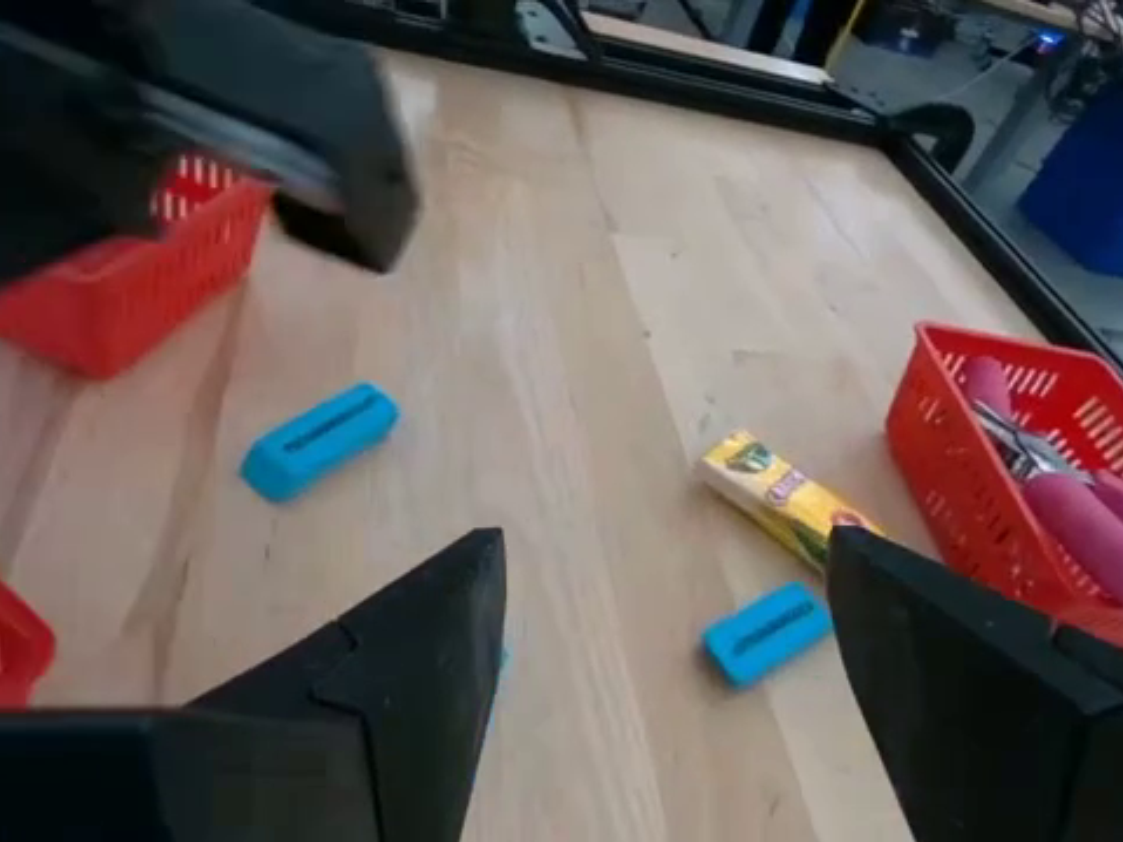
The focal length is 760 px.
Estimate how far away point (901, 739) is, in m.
0.086
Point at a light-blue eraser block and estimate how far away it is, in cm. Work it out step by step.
Location: (310, 446)
Edge pixels: (250, 484), (386, 396)
Size in pixels = √((386 - 250)² + (484 - 396)²) = 162 px
Physical size ≈ 5.9 cm
Distance = focal length · physical size / size in pixels = 760 · 5.9 / 162 = 27.7 cm
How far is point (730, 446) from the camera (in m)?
0.317
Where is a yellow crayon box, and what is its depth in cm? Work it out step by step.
Location: (788, 503)
Edge pixels: (767, 530), (805, 479)
Size in pixels = √((805 - 767)² + (530 - 479)²) = 64 px
Physical size ≈ 2.6 cm
Distance = focal length · physical size / size in pixels = 760 · 2.6 / 64 = 30.9 cm
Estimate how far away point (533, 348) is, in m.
0.359
